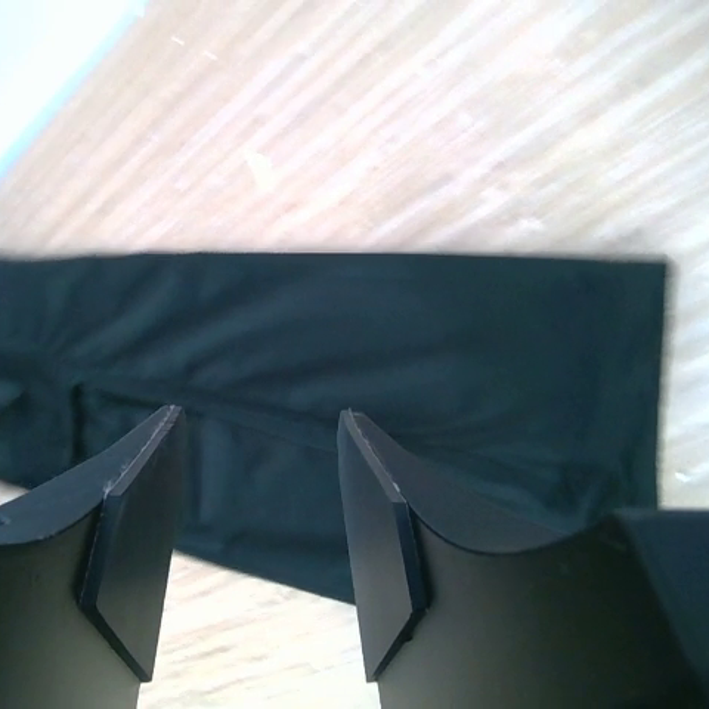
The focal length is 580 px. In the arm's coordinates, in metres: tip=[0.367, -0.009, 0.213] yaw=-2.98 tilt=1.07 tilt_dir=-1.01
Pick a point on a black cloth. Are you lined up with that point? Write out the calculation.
Black cloth: pixel (511, 370)
Spot straight below the gripper: (473, 408)
Error right in the picture ≈ 0.019 m
Error up in the picture ≈ 0.020 m
Picture right, in the arm's axes = (cos(yaw), sin(yaw)) = (cos(-2.98), sin(-2.98)) = (-0.987, -0.161)
Picture up, in the arm's axes = (-sin(yaw), cos(yaw)) = (0.161, -0.987)
Move = error right × picture right + error up × picture up = 0.019 × (-0.987, -0.161) + 0.020 × (0.161, -0.987) = (-0.016, -0.023) m
Goal = tip + move = (0.367, -0.009) + (-0.016, -0.023) = (0.351, -0.032) m
Length of the move = √((-0.016)² + (-0.023)²) = 0.028 m
Lined up (within 0.02 m)? 0.028 ≥ 0.02, so no
